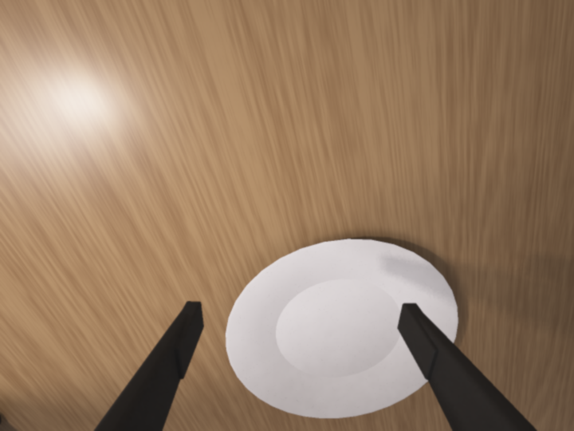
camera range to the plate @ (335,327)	28.1 cm
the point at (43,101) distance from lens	19.7 cm
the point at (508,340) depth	30.2 cm
